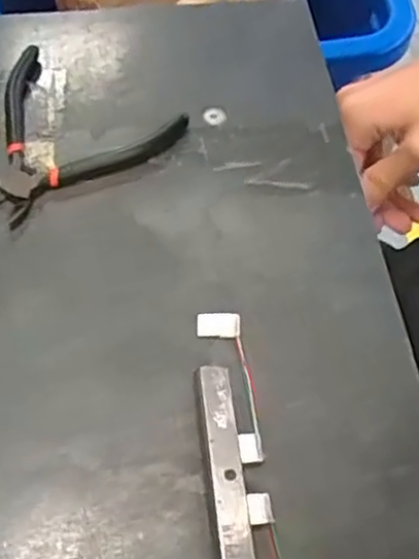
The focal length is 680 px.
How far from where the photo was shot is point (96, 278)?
1.122 feet

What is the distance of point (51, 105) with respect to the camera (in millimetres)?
403

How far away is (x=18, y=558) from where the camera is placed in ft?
0.90

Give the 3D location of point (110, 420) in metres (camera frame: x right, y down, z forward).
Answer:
(-0.045, 0.064, 0.304)

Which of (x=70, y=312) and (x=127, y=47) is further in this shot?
(x=127, y=47)

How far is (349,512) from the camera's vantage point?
0.29 meters

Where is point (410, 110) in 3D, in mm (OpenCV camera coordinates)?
(119, -100, 419)

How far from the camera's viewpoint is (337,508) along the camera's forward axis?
11.64 inches

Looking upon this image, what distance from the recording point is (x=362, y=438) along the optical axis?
311mm

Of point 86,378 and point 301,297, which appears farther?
point 301,297

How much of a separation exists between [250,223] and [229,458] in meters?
0.13

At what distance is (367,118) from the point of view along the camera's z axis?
42.6 centimetres

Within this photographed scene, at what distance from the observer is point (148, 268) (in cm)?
34.9

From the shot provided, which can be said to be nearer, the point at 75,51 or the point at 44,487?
the point at 44,487

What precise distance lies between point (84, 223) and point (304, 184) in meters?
0.12

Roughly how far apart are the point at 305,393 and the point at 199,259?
88 mm

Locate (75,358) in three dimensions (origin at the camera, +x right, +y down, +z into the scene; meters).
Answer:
(-0.063, 0.037, 0.318)

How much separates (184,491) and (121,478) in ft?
0.09

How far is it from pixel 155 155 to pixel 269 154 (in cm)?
6.4

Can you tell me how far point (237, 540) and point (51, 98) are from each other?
273 millimetres

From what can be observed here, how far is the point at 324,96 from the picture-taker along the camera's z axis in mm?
412

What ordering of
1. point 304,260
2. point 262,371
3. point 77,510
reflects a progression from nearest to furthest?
point 77,510, point 262,371, point 304,260

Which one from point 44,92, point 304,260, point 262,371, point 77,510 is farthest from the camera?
point 44,92
